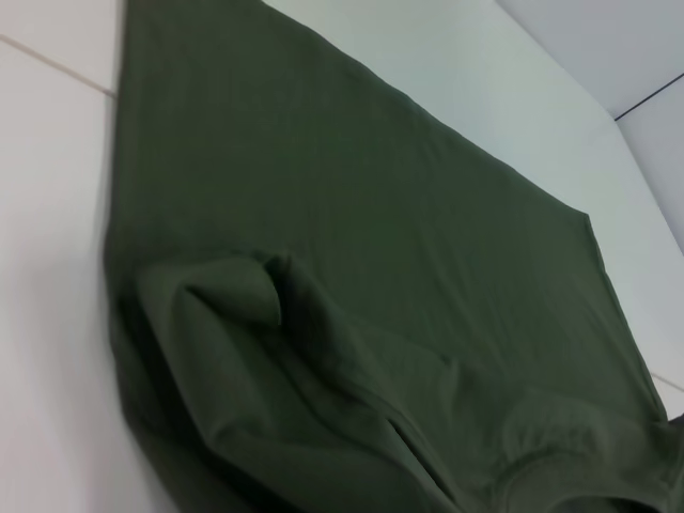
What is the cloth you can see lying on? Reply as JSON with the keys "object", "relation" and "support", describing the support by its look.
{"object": "cloth", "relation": "on", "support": "pale surface with thin dark lines"}
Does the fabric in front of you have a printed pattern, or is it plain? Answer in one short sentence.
The fabric is plain, with no printed pattern.
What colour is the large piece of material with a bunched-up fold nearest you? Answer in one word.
Green
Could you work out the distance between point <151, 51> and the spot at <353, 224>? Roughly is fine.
about 14 centimetres
